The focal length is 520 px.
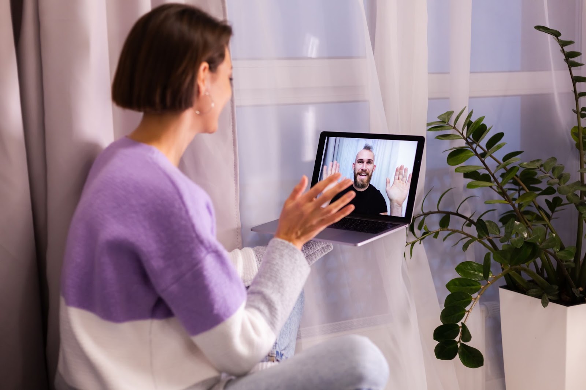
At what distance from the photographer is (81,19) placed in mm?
933

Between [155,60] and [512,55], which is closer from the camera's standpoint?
[155,60]

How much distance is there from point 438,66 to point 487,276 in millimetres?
619

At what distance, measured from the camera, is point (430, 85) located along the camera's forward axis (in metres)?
1.51

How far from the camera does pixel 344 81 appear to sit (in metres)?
1.39

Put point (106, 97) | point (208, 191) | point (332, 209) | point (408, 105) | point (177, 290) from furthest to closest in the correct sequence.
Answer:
point (408, 105) → point (208, 191) → point (106, 97) → point (332, 209) → point (177, 290)

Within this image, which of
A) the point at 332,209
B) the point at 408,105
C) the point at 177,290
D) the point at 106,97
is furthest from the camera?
the point at 408,105

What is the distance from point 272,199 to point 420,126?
0.45 m

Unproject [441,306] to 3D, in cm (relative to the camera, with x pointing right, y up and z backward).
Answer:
(45, -33, -157)

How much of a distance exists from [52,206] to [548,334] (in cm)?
126

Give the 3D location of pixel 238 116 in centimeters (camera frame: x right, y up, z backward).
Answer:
(-13, 20, -130)

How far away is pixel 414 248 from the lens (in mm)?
1453

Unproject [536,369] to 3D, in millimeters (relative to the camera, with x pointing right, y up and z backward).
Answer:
(673, -484, -1446)

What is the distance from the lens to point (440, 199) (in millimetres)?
1407

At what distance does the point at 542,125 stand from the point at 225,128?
1055 mm

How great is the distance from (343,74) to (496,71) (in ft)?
1.74

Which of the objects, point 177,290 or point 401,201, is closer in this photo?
point 177,290

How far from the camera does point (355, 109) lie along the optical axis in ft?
4.60

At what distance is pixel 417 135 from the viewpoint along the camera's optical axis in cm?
138

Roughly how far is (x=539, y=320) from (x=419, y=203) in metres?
0.45

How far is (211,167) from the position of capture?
47.3 inches

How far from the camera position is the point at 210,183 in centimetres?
120

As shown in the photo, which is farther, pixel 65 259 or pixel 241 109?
pixel 241 109
